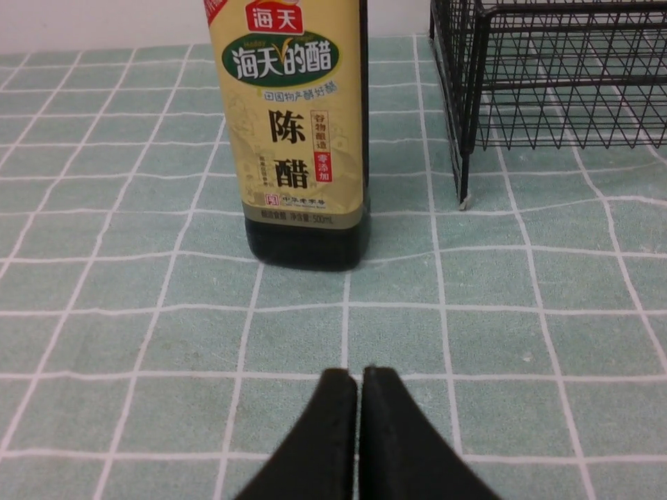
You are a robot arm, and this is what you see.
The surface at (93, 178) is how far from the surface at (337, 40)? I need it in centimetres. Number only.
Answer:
23.2
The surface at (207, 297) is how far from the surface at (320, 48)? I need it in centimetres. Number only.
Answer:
14.1
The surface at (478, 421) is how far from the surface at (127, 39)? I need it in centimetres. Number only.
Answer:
46.7
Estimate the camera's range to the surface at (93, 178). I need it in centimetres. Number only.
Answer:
41.2
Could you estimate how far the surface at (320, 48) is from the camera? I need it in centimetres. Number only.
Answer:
24.7
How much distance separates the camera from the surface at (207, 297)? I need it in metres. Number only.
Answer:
0.322
